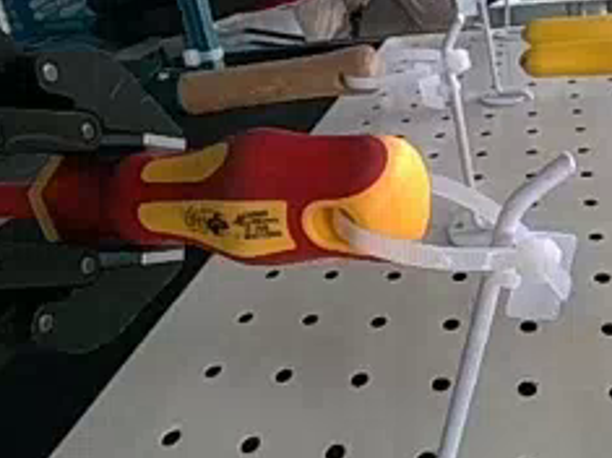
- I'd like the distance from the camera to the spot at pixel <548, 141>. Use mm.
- Approximately 328 mm
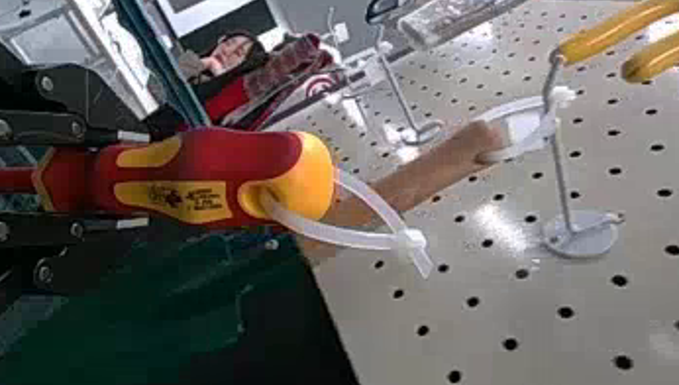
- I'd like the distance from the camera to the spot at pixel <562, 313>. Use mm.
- Approximately 207 mm
